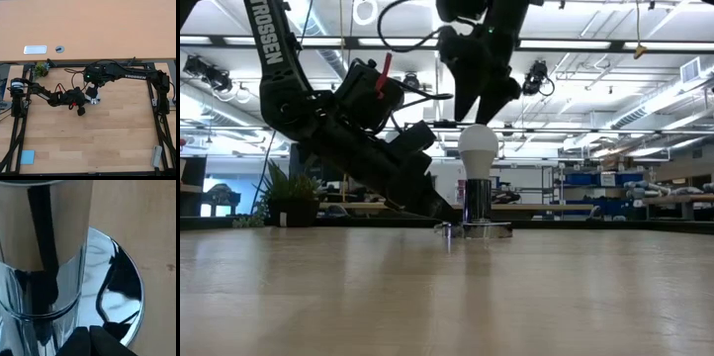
What's the depth to the socket at pixel [33, 288], in inches?
Answer: I'd say 3.7 inches.
Depth estimate for the spot at pixel [136, 286], please. [inches]
Answer: 5.6 inches or so.
Does the spot at pixel [50, 229] lie beyond 1 inch of the camera? Write 1 for yes and 0 for no.
Answer: 1
How far from the camera would you say the spot at pixel [38, 263] is, in inches?
Answer: Around 3.4 inches.
Give me the depth of the spot at pixel [107, 341]. [inches]
Answer: Maybe 3.5 inches.
how far away is the spot at pixel [88, 306] from the socket at pixel [33, 288]
[inches]
Answer: ~1.8 inches
What's the camera depth reading for the spot at pixel [10, 227], in inches?
Answer: It's about 3.1 inches away.
